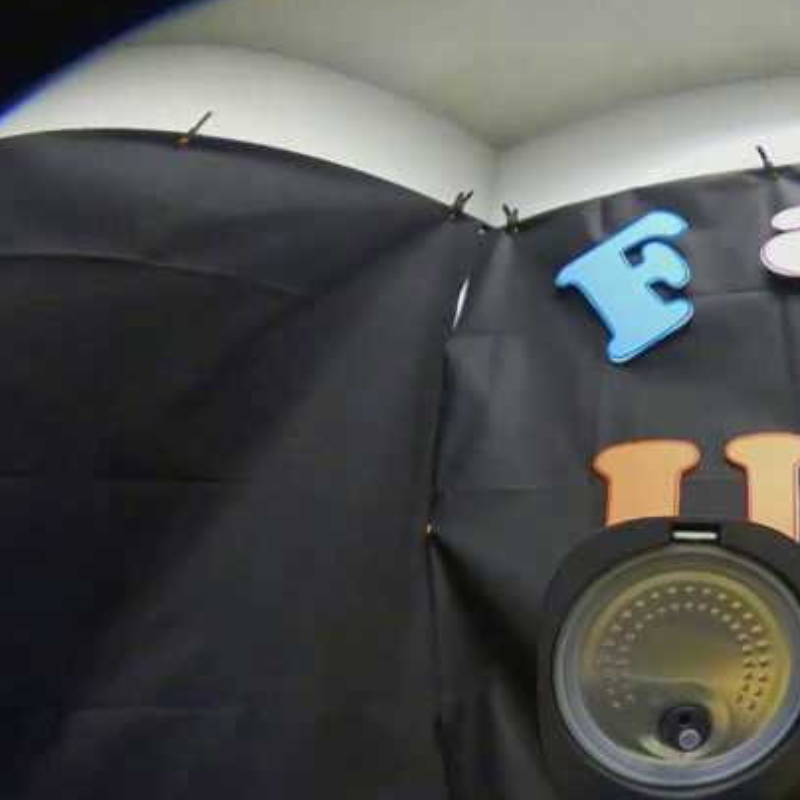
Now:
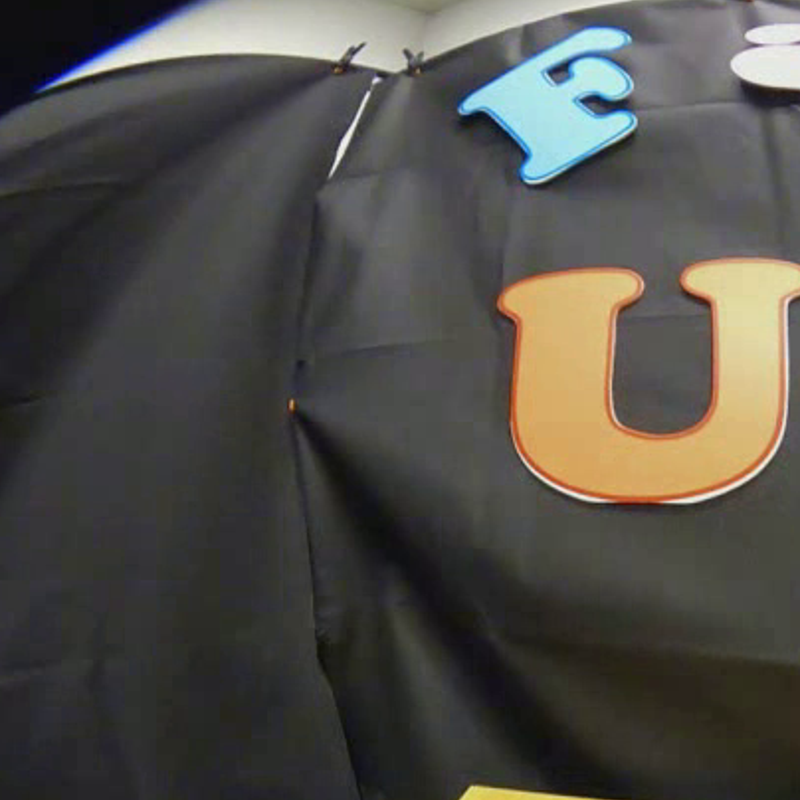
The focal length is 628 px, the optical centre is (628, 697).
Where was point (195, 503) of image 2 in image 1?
[346, 596]
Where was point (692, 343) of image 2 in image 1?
[732, 500]
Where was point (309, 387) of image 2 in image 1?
[444, 515]
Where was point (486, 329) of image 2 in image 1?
[584, 483]
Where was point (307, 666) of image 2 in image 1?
[420, 739]
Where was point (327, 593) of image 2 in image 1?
[443, 681]
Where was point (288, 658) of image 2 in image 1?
[405, 730]
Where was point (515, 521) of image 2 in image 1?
hidden
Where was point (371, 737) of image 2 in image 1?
out of view
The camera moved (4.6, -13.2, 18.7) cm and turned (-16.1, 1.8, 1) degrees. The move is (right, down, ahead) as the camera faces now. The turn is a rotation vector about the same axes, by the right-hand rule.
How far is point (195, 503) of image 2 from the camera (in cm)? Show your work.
Match in image 1: (346, 596)
Lens distortion: too large to triangulate
Depth by eye ~ 53.2 cm
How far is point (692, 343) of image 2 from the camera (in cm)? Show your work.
Match in image 1: (732, 500)
Lens distortion: too large to triangulate
Depth by eye ~ 47.4 cm
